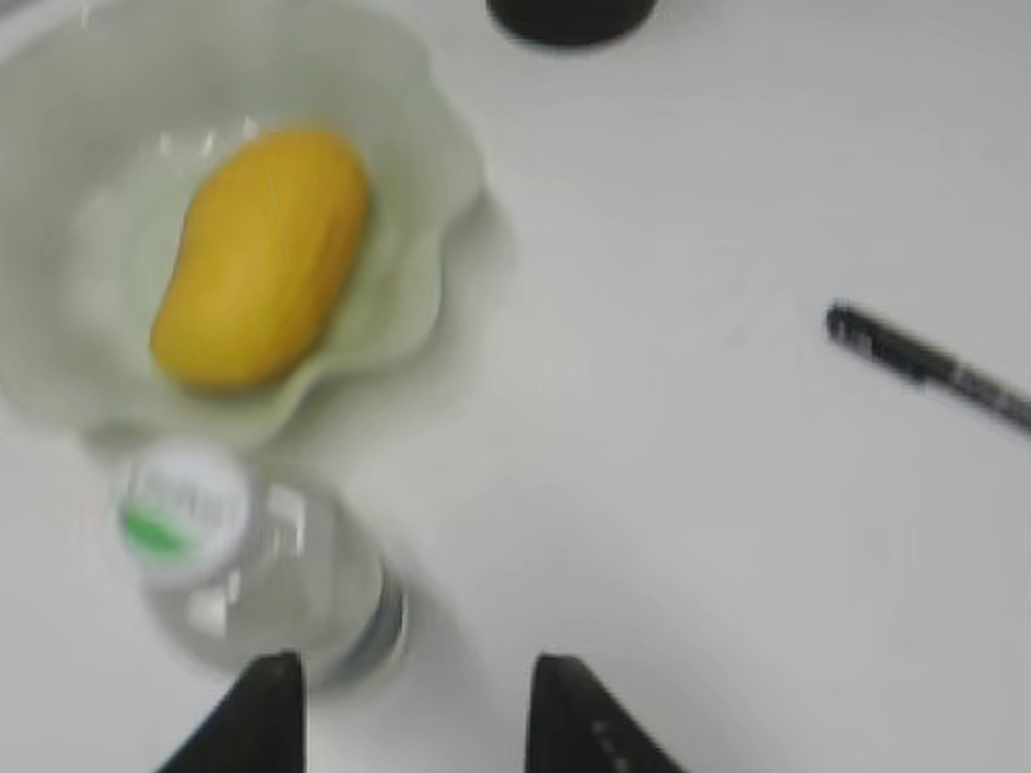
open gripper how much for the mango seen at [275, 221] (m)? Return JSON.
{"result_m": 0.061}
The bottle seen at [256, 565] or the mango seen at [275, 221]: which one is farther away from the camera? Return JSON.
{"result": "mango"}
Measure longest side of the mango seen at [275, 221]. (in m) Return JSON.
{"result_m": 0.101}
Estimate how far the mango seen at [275, 221] lies from the bottle seen at [256, 565] in the physical scene. (in m) Return JSON.
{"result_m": 0.176}
